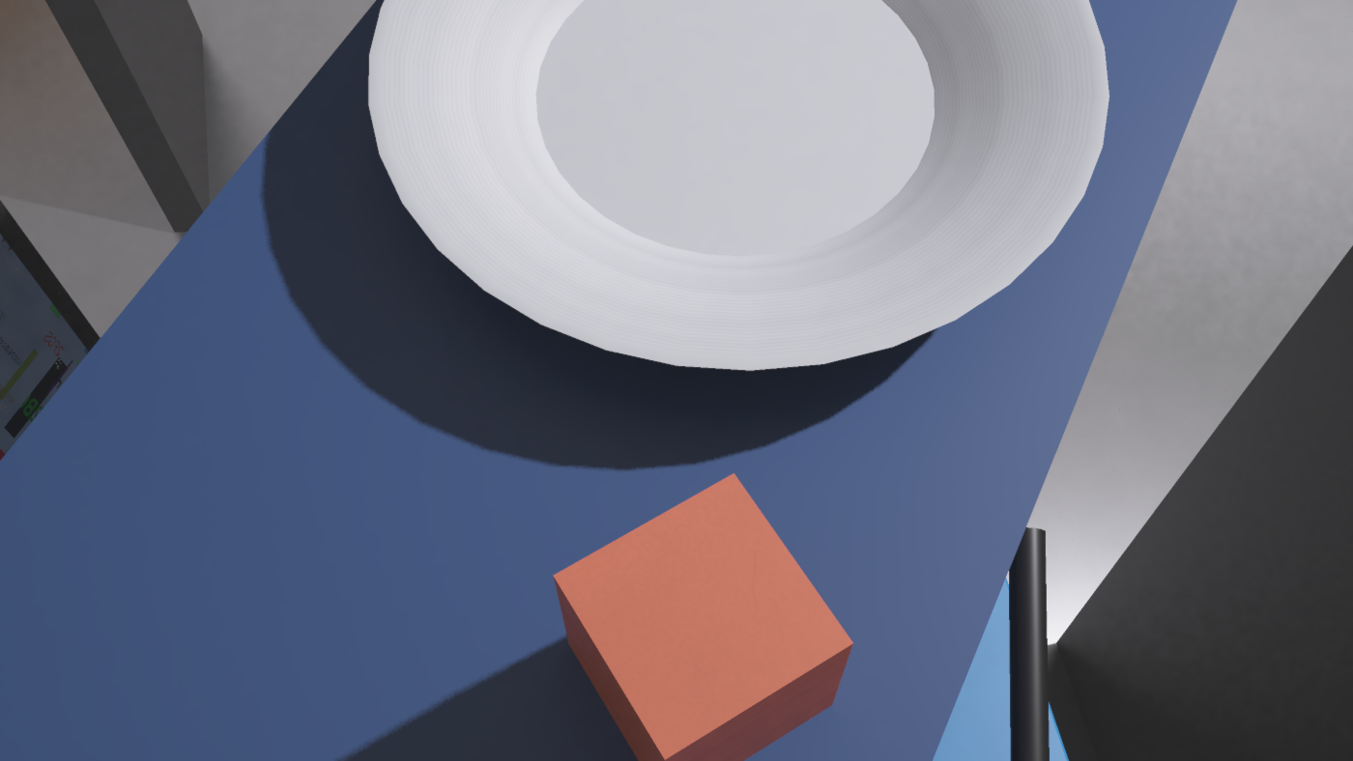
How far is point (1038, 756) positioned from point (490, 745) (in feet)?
1.96

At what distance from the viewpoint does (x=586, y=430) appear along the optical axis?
0.27 m

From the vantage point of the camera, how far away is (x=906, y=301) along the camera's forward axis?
0.872 feet

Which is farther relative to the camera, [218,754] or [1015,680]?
[1015,680]

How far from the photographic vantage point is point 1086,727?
5.882 ft

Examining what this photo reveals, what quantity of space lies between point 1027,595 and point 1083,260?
0.54 meters

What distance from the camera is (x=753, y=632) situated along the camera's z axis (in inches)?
8.40

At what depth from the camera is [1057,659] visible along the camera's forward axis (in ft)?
6.04

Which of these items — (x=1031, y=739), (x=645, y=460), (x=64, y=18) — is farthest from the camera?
(x=64, y=18)

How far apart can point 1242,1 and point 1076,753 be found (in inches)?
55.60

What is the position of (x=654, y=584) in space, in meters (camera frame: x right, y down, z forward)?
(-0.003, 0.032, 0.217)

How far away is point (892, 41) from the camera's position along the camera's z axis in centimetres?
31.3

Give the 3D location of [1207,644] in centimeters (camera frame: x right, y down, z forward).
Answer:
(54.3, 27.0, 139.6)

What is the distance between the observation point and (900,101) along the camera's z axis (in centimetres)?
30.5

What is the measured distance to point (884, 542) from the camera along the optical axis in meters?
0.26

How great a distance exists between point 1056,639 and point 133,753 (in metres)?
1.75

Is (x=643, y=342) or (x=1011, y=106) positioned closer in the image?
(x=643, y=342)

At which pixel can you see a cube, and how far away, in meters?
[703, 632], 0.213 meters
